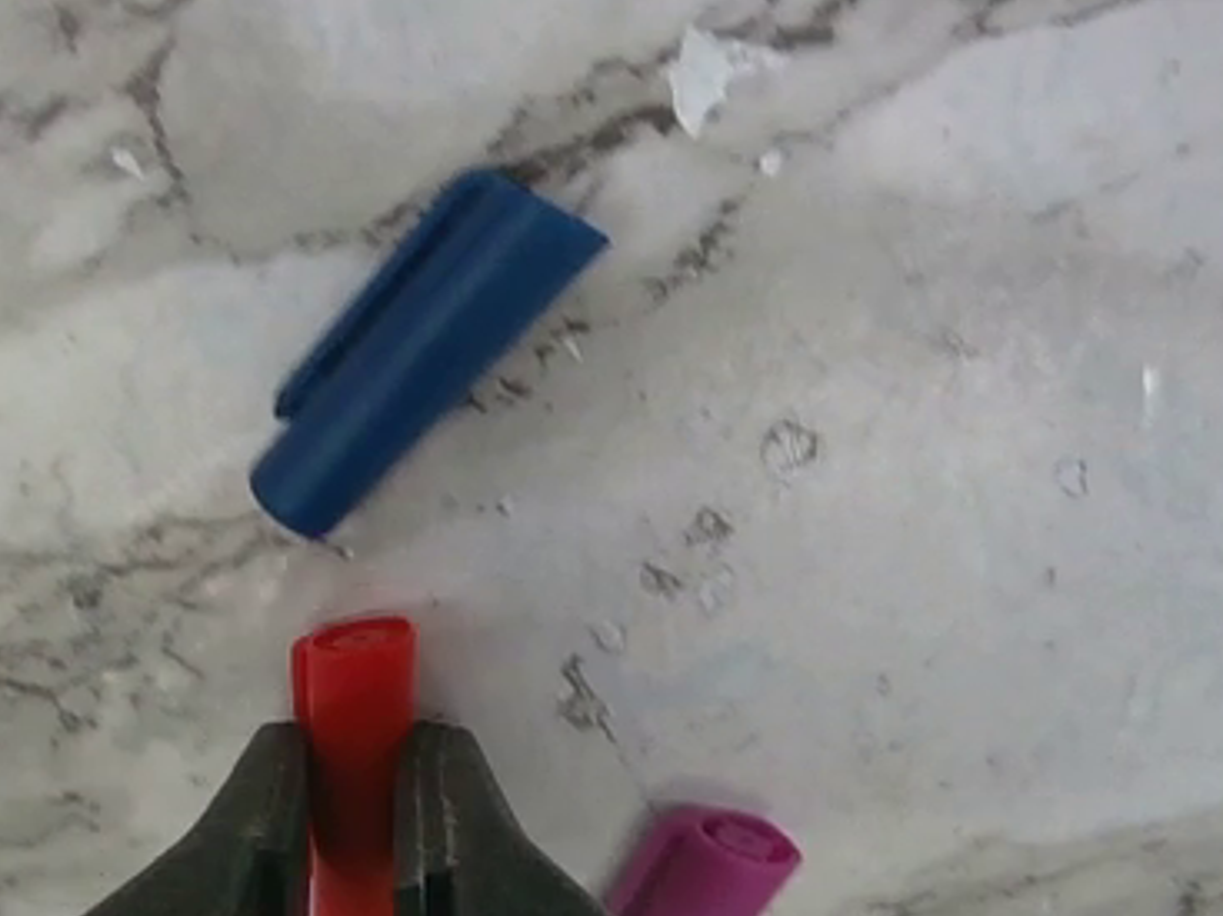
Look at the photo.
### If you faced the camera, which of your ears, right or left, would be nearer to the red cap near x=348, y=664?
right

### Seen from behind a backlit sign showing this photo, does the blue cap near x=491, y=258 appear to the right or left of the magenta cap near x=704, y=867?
right

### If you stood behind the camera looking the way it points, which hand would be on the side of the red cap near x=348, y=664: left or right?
left

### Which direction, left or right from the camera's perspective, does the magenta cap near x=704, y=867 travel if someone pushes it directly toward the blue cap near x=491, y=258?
left

